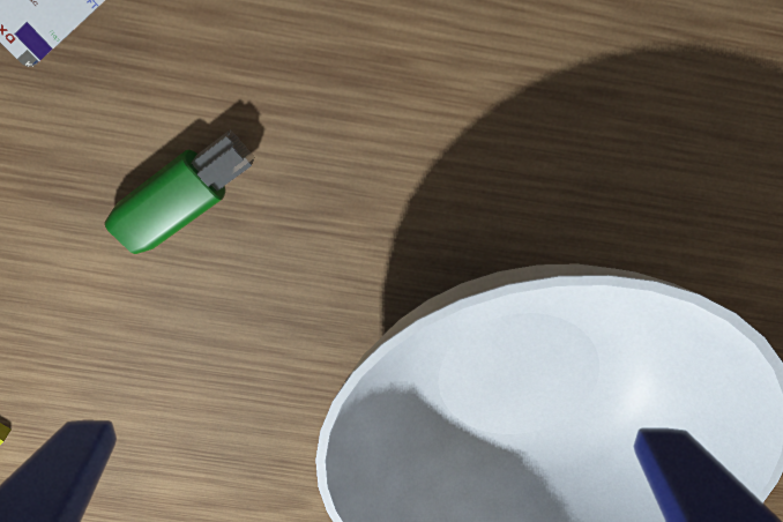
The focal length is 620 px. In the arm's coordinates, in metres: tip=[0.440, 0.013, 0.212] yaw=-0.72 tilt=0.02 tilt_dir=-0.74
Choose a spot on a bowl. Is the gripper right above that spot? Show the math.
Bowl: pixel (549, 401)
Going straight down, the gripper lands at: (366, 151)
Error right in the picture ~ 0.072 m
Error up in the picture ~ -0.103 m
Picture right, in the arm's axes = (cos(yaw), sin(yaw)) = (cos(-0.72), sin(-0.72)) = (0.752, -0.659)
Picture up, in the arm's axes = (-sin(yaw), cos(yaw)) = (0.659, 0.752)
Move = error right * picture right + error up * picture up = 0.072 * (0.752, -0.659) + (-0.103) * (0.659, 0.752) = (-0.014, -0.125) m
Goal = tip + move = (0.440, 0.013) + (-0.014, -0.125) = (0.426, -0.112) m
Length of the move = sqrt((-0.014)**2 + (-0.125)**2) = 0.126 m
Lined up (within 0.02 m)? 0.126 >= 0.02, so no
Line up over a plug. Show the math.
Plug: pixel (178, 194)
Going straight down, the gripper lands at: (366, 151)
Error right in the picture ~ -0.059 m
Error up in the picture ~ -0.009 m
Picture right, in the arm's axes = (cos(yaw), sin(yaw)) = (cos(-0.72), sin(-0.72)) = (0.752, -0.659)
Picture up, in the arm's axes = (-sin(yaw), cos(yaw)) = (0.659, 0.752)
Move = error right * picture right + error up * picture up = -0.059 * (0.752, -0.659) + (-0.009) * (0.659, 0.752) = (-0.050, 0.032) m
Goal = tip + move = (0.440, 0.013) + (-0.050, 0.032) = (0.390, 0.045) m
Length of the move = sqrt((-0.050)**2 + 0.032**2) = 0.059 m
Lined up already (within 0.02 m)? 0.059 >= 0.02, so no
